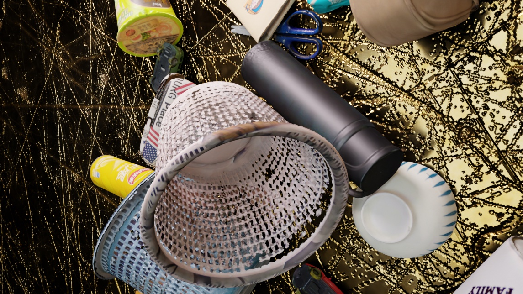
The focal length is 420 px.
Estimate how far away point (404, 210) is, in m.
0.46
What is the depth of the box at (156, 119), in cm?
71.4
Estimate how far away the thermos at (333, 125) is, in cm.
52.4
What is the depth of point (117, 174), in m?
0.75
